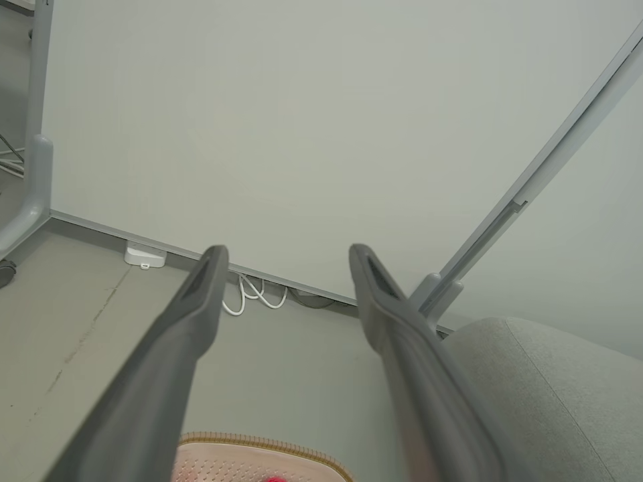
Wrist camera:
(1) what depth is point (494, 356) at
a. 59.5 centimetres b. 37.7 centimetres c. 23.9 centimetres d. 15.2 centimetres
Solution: a
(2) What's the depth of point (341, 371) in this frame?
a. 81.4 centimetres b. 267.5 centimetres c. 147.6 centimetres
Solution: a
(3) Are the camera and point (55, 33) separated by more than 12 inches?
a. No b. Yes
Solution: b
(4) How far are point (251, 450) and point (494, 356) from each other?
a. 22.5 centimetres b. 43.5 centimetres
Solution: b
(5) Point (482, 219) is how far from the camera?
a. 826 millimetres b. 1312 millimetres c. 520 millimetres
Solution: a
